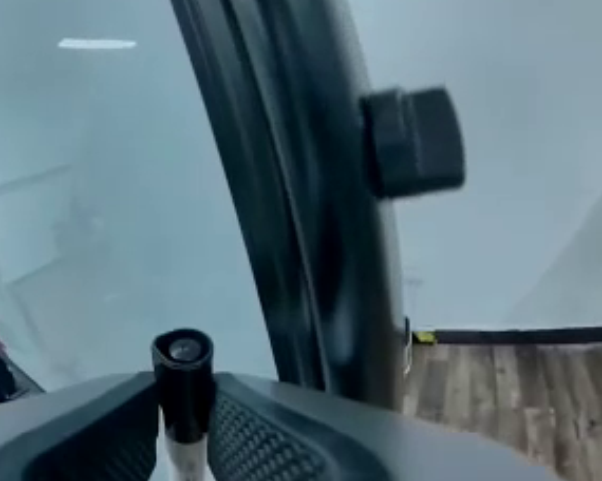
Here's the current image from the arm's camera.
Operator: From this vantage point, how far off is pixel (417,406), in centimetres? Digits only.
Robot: 130.3
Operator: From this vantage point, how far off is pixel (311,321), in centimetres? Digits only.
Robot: 9.0
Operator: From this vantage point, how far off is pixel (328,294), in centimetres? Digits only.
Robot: 7.9
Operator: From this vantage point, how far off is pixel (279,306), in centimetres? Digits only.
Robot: 9.9
